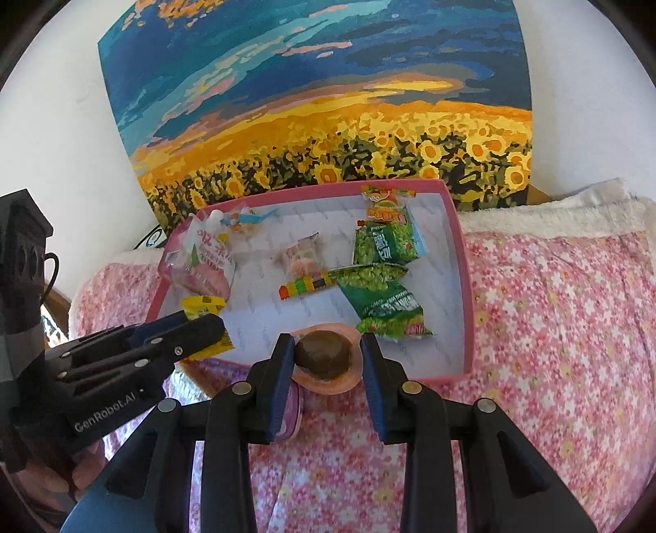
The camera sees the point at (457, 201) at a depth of 22.8 cm.
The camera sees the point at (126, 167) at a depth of 29.4 cm.
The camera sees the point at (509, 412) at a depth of 11.7 cm.
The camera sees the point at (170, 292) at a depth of 23.6 cm.
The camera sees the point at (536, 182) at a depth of 21.8 cm.
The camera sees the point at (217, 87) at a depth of 18.5 cm.
